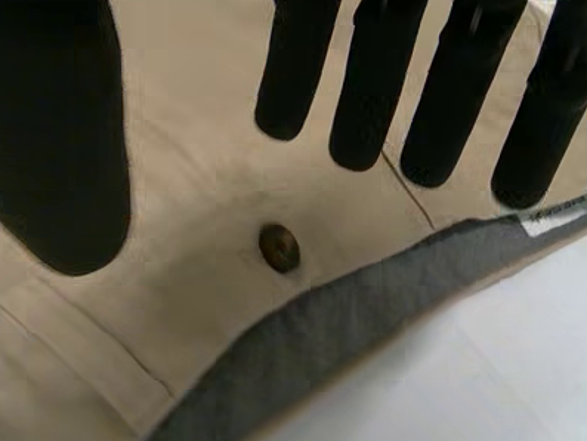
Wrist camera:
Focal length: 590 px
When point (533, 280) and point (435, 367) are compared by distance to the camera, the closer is point (435, 367).
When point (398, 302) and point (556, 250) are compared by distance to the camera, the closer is point (398, 302).
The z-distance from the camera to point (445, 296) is 9.6 inches.
